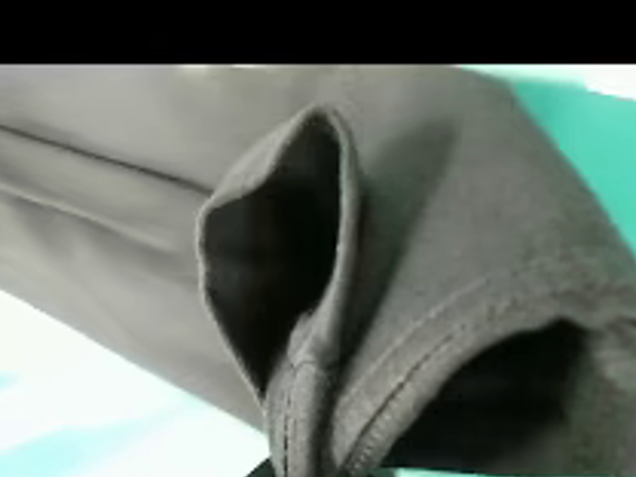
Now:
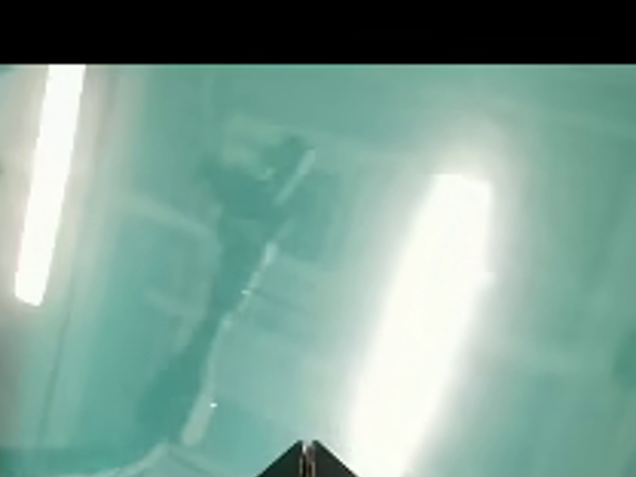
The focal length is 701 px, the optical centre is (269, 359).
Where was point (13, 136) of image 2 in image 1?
out of view
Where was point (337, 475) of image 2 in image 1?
on the gripper
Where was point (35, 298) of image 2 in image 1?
out of view
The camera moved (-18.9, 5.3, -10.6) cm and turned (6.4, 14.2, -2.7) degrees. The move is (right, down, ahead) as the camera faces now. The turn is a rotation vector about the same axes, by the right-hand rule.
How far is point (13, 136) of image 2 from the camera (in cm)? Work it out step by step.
Match in image 1: out of view, so can't triangulate
Depth by eye ≈ 59.4 cm
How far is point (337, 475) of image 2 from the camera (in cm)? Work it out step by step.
Match in image 1: it moves with the camera, so can't triangulate
Depth by eye ≈ 14.7 cm
